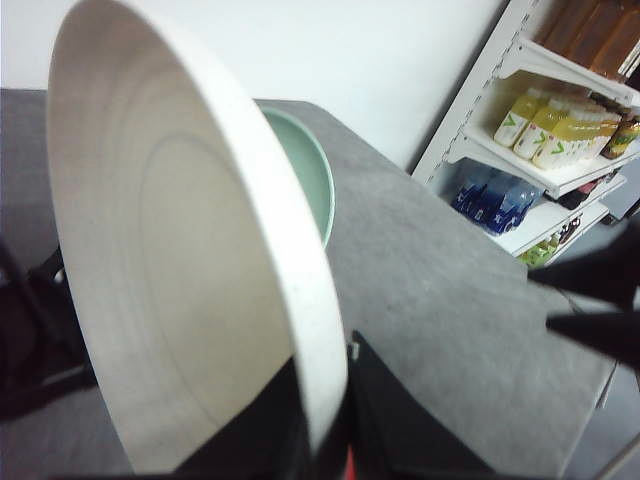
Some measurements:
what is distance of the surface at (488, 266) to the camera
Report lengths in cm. 77.6
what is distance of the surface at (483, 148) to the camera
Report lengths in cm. 142.2
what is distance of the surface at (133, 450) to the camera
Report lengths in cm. 21.1
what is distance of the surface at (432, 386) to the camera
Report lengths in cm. 49.9
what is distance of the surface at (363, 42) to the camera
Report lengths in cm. 100.8
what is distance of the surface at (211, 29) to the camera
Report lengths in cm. 76.2
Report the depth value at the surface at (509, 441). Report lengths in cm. 48.1
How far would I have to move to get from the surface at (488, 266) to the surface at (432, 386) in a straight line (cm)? 33.8
